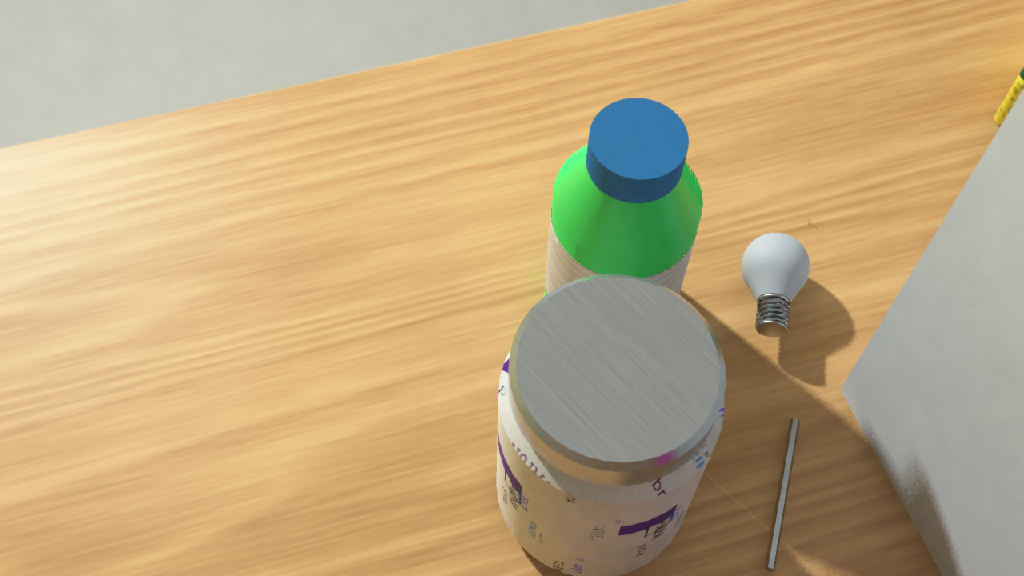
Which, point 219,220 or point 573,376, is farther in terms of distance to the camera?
point 219,220

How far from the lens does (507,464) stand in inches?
14.64

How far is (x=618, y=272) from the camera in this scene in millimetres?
396

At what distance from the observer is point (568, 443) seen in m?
0.332

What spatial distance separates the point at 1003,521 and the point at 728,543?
92 millimetres

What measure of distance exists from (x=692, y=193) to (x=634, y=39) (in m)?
0.156

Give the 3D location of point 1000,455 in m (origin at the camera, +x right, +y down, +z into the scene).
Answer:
(0.141, 0.048, 0.359)

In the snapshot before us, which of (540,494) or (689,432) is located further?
(540,494)

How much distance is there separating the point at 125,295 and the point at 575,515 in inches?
8.04

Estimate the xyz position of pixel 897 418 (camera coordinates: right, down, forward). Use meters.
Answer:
(0.128, 0.043, 0.414)

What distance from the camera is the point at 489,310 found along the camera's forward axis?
464 mm

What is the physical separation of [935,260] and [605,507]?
0.392ft

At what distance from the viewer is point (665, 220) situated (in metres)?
0.384

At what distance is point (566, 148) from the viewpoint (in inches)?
19.70

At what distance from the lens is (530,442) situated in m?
0.344

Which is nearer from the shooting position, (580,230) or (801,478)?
(580,230)

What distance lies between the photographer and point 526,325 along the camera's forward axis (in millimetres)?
348
